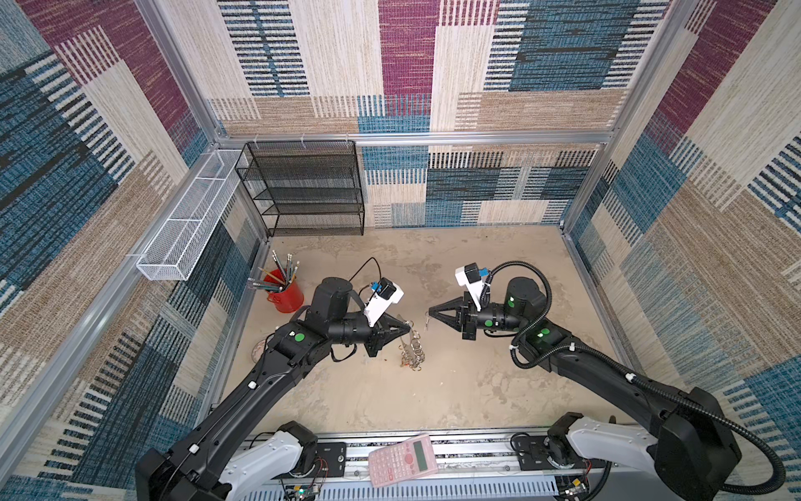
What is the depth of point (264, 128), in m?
0.934
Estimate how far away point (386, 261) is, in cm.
113.2
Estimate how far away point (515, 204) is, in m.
1.204
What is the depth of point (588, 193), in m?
1.120
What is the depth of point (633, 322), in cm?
92.8
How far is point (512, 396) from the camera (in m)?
0.843
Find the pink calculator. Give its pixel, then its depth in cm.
(414, 458), 73.9 cm
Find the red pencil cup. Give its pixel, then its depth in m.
(285, 292), 0.919 m
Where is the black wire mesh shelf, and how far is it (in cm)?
(314, 188), 111.5 cm
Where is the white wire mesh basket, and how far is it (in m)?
(170, 254), 0.713 m
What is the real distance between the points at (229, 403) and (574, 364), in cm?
54.1
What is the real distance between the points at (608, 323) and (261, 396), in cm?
103.6
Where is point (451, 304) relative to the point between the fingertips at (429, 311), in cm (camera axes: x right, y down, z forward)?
4.4, -1.8, -2.0
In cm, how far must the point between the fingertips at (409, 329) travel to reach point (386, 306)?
10.6
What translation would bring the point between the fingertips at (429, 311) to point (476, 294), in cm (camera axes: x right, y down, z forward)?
9.3, -4.2, -4.5
